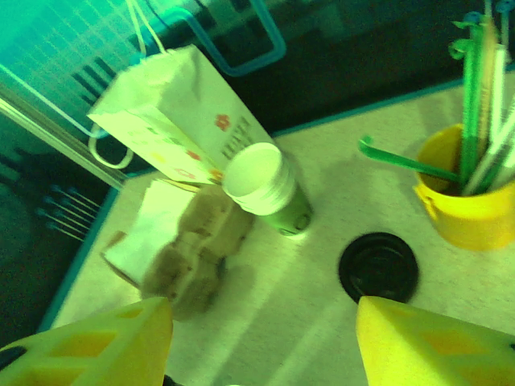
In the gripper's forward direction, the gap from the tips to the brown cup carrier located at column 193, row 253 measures 32 cm.
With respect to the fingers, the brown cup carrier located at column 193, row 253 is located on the left.
